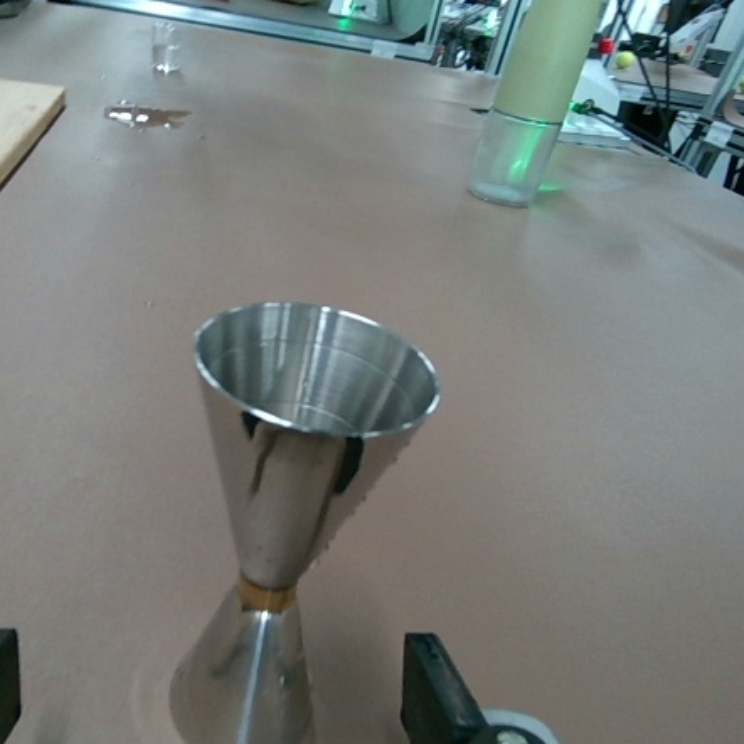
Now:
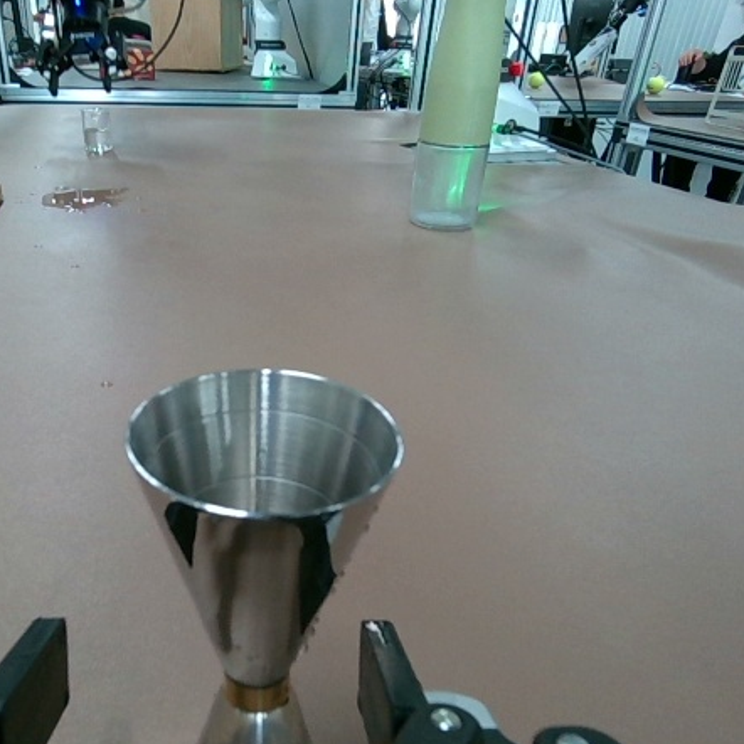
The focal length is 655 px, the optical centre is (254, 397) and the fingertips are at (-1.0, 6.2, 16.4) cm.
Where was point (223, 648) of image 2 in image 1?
[245, 547]
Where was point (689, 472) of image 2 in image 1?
[696, 477]
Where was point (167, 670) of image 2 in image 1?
[178, 571]
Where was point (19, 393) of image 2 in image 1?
[66, 299]
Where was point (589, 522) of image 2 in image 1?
[592, 508]
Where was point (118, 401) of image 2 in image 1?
[159, 321]
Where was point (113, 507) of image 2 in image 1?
[145, 418]
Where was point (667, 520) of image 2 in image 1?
[666, 518]
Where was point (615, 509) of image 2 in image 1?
[618, 499]
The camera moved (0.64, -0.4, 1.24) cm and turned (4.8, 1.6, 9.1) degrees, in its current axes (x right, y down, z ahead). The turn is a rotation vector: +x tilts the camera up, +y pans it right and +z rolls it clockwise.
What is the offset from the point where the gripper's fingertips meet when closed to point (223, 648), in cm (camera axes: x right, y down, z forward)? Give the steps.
Match in image 1: (245, 547)
Lens distortion: small
With the camera's turn undone = (245, 547) rotated by (-4.8, -1.6, -9.1) degrees = (255, 607)
Shift in y = 607 - 648 = -41 px
Pixels from centre = 607 - 397 = 210 px
Depth = (focal length × move down - pixels from centre × move ahead) / shift = (655 × (-0.4) - 210 × 1.24) / (-41) = (-262 - 260.4) / (-41) = -522.4 / (-41) = 12.7 cm
Right of the camera = (x - centre x) × depth / focal length = (223 - 254) × 12.7 / 655 = -0.6 cm
Down from the camera = (y - centre y) × depth / focal length = (648 - 397) × 12.7 / 655 = 4.9 cm
Offset = (right, down, depth) - fingertips = (-0.6, 4.9, 12.7) - (-1.0, 6.2, 16.4) = (0.4, -1.3, -3.7) cm
Between the fingers? maybe
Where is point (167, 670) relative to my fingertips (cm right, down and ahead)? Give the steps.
Match in image 1: (178, 571)
Lens distortion: small
With the camera's turn undone = (178, 571) rotated by (-4.8, -1.6, -9.1) degrees = (191, 643)
Shift in y = 643 - 670 = -27 px
Pixels from centre = 643 - 397 = 246 px
Depth = (focal length × move down - pixels from centre × move ahead) / shift = (655 × (-0.4) - 246 × 1.24) / (-27) = (-262 - 305.04) / (-27) = -567.04 / (-27) = 21.0 cm
Right of the camera = (x - centre x) × depth / focal length = (167 - 254) × 21.0 / 655 = -2.8 cm
Down from the camera = (y - centre y) × depth / focal length = (670 - 397) × 21.0 / 655 = 8.8 cm
Offset = (right, down, depth) - fingertips = (-2.8, 8.8, 21.0) - (-1.0, 6.2, 16.4) = (-1.8, 2.6, 4.6) cm
Between the fingers? no
